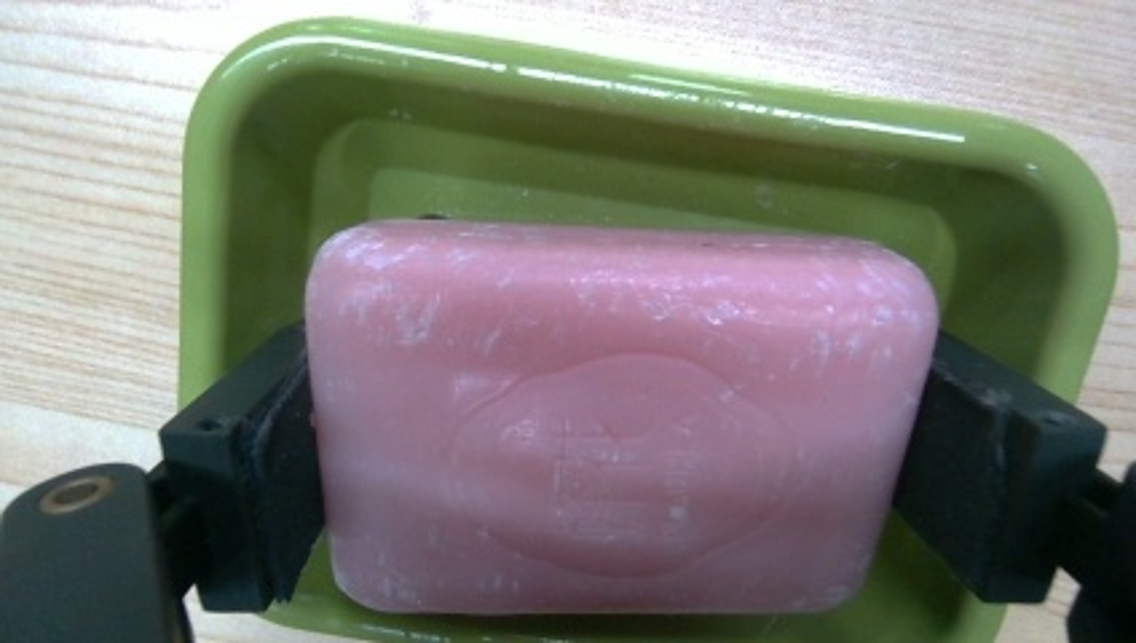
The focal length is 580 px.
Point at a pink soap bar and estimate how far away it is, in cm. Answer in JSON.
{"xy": [617, 400], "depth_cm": 7.0}
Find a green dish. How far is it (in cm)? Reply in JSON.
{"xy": [365, 121], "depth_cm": 9.5}
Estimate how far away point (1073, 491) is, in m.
0.063
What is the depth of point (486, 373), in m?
0.069
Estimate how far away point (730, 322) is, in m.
0.067
